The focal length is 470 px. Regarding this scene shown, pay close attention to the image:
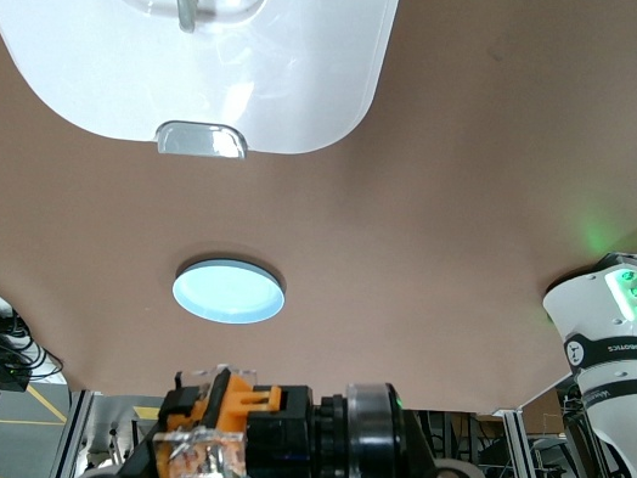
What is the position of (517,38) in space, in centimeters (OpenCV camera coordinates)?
(18.5, -18.7, 44.3)

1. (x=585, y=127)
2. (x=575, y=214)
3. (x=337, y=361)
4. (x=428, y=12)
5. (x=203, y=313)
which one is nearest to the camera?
(x=428, y=12)

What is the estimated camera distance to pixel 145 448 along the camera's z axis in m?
0.127

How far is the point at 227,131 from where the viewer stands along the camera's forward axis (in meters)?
0.339

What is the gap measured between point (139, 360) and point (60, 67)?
864 millimetres

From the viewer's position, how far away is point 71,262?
29.01 inches

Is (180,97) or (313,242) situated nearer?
(180,97)

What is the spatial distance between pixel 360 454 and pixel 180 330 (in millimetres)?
852

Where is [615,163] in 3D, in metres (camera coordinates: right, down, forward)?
(0.355, -0.090, 0.561)

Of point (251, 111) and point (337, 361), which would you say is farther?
point (337, 361)

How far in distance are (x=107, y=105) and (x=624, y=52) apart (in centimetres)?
46.4

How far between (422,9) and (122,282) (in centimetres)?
62.1

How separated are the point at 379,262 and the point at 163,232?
32.5cm

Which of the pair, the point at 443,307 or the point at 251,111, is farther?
the point at 443,307

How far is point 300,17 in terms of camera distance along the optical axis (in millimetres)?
276

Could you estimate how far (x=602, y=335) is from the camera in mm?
681

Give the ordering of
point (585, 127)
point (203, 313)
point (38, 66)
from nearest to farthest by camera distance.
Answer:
point (38, 66)
point (585, 127)
point (203, 313)

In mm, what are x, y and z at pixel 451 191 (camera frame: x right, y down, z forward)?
(170, -60, 604)

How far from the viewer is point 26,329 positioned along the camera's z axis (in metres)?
0.920

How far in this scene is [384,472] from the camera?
0.399 ft

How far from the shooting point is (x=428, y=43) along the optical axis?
0.448 metres

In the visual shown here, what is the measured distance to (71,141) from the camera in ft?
1.785

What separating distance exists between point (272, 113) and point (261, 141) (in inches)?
1.03
